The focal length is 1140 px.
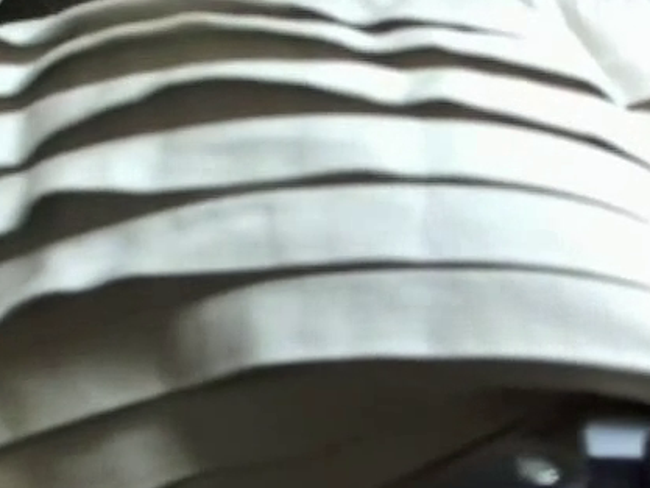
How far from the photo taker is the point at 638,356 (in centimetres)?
13.1

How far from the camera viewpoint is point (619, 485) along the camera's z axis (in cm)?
12.3

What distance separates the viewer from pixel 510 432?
14.4cm

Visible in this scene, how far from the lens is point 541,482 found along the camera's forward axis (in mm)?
114

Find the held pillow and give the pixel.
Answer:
(354, 231)
